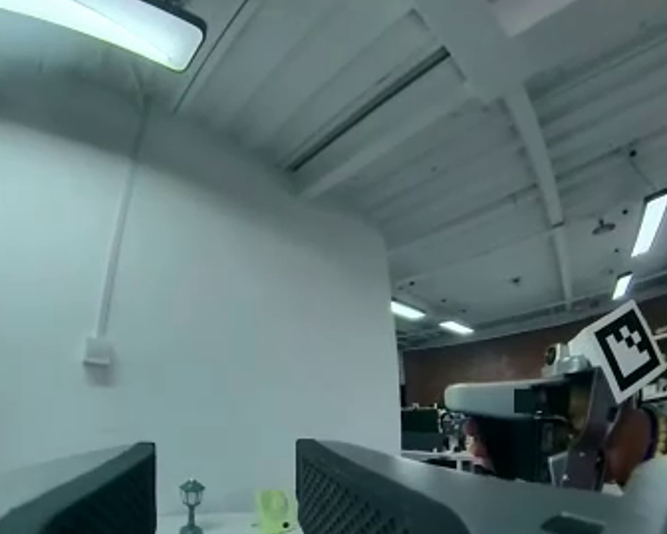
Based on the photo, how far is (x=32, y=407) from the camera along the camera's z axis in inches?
21.55

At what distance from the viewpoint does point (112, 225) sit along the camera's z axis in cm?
96.1

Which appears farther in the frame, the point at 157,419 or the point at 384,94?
the point at 384,94

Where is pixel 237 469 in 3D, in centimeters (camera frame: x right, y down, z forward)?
(-35.4, 85.8, 105.3)

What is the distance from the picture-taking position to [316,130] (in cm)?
174.8

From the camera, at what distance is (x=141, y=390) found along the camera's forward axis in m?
0.86

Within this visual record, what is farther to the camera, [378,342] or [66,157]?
[378,342]

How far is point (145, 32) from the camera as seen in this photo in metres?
0.71

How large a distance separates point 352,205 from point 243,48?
60.36 inches

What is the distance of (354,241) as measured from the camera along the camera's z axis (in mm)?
2374

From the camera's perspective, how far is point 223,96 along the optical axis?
55.88 inches

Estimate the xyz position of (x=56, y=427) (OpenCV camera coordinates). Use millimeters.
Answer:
(-834, 515, 587)

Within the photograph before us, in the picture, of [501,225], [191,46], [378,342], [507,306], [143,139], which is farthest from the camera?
[507,306]

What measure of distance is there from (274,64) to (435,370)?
6613mm

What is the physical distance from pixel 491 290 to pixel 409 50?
4325 millimetres

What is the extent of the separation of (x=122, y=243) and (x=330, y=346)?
4.133 ft

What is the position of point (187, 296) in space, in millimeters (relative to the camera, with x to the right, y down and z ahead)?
(-597, 120, 1135)

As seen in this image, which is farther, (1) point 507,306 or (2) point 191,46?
(1) point 507,306

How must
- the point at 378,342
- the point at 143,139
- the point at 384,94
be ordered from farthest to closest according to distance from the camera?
the point at 378,342 > the point at 384,94 > the point at 143,139

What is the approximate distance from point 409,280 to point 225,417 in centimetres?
350.4

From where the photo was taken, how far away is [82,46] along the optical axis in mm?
915

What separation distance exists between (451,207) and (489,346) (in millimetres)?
4693

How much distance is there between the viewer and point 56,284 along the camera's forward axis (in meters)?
0.73
